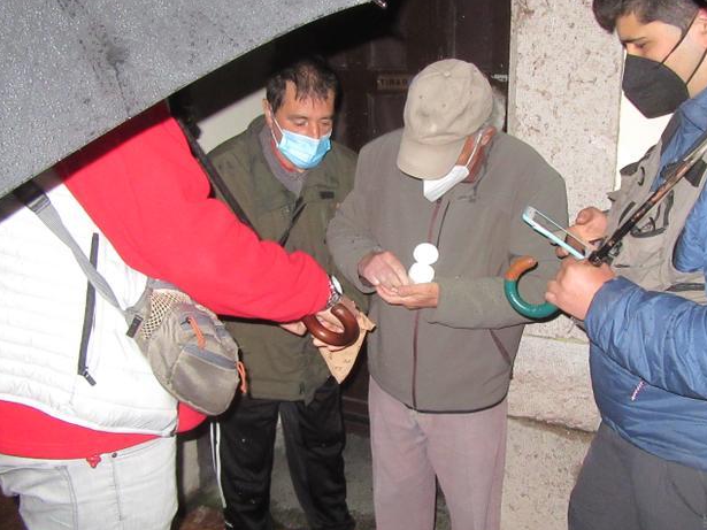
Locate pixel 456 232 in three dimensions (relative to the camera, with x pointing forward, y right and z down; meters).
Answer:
(2.27, 0.39, -0.12)

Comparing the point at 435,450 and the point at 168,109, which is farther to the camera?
the point at 435,450

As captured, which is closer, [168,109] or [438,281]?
[168,109]

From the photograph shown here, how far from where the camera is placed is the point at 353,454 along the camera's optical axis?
13.2 ft

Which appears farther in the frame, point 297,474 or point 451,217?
point 297,474

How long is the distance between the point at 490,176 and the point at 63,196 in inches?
55.2

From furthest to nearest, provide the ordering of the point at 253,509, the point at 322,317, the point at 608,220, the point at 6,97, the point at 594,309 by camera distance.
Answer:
the point at 253,509 → the point at 322,317 → the point at 608,220 → the point at 594,309 → the point at 6,97

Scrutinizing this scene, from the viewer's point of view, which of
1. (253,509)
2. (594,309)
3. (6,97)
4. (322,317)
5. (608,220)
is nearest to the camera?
(6,97)

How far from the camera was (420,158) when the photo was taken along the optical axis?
2.17 metres

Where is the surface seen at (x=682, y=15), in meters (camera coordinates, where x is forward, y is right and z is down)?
(1.53, 0.85, -0.64)

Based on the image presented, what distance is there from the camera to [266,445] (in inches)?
117

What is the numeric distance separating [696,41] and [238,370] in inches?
66.0

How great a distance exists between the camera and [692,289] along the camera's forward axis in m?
1.54

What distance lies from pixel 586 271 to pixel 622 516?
0.90 metres

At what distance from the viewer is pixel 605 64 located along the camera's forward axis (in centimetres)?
226

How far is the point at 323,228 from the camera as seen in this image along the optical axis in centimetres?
280

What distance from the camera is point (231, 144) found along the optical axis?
9.05 feet

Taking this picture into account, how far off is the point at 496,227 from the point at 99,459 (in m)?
1.51

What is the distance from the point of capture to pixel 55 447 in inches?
68.5

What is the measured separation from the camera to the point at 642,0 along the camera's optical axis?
5.14 ft

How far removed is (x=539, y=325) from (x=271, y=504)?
214 cm

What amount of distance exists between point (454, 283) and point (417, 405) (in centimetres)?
54

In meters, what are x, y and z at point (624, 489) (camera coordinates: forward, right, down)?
(1.94, 0.89, 0.74)
